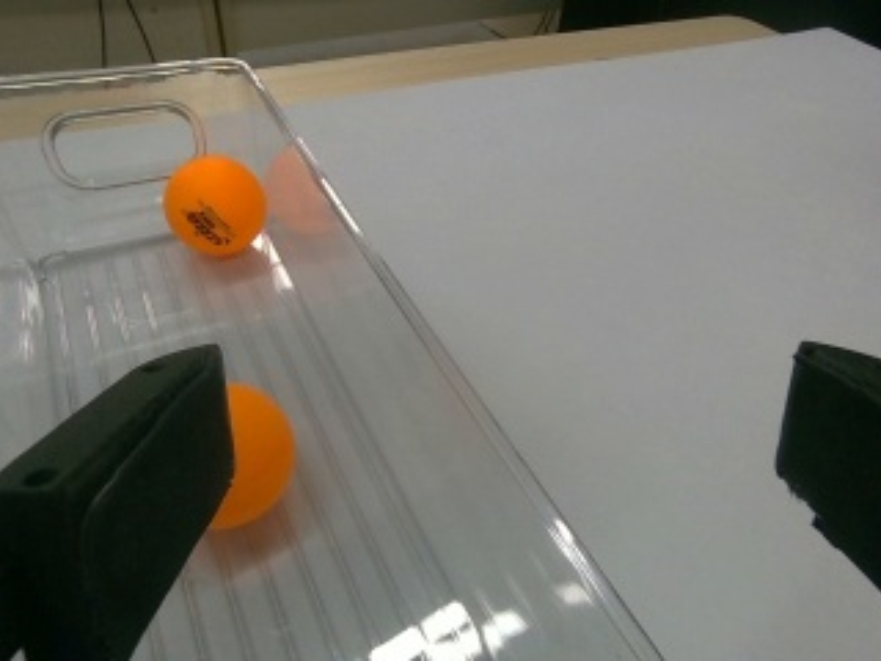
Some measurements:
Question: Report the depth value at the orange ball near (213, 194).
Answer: ~23.0 centimetres

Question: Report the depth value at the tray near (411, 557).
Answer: ~17.8 centimetres

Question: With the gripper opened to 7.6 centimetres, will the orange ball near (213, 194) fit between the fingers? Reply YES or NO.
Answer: YES

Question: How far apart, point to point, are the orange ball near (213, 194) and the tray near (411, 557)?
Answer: ~15.3 centimetres

